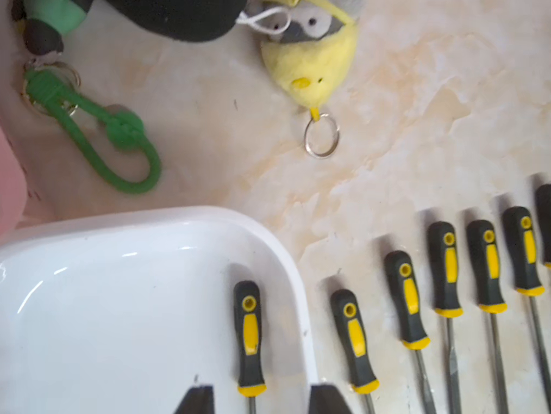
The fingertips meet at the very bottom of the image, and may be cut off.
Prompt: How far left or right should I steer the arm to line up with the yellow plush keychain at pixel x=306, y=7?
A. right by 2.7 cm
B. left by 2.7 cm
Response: A.

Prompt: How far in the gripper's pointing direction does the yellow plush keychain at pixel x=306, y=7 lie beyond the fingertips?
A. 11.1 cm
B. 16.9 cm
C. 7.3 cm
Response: B.

